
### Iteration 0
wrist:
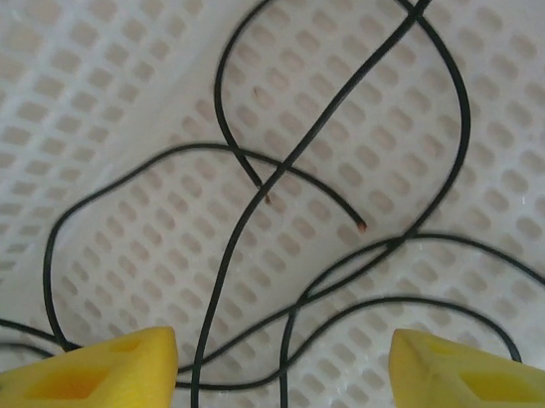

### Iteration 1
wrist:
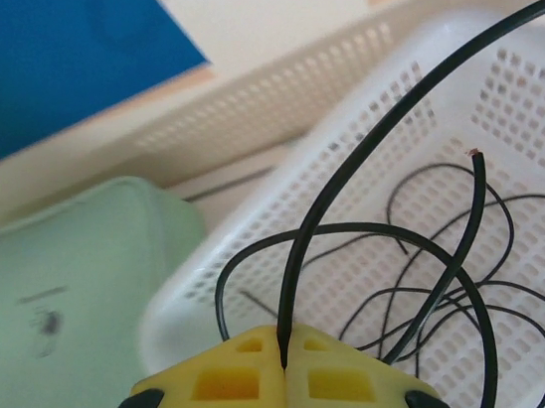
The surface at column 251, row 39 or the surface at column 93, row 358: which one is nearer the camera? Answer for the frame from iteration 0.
The closer one is the surface at column 93, row 358.

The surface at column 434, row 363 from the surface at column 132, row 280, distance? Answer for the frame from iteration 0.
That's roughly 13.8 centimeters.

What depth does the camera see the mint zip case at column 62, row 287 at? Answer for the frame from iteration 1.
About 35.0 centimeters from the camera.

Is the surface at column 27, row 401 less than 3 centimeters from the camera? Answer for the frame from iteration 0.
No

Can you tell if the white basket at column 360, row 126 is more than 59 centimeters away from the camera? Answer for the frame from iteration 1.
No

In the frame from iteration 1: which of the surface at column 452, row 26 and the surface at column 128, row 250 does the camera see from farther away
The surface at column 128, row 250.

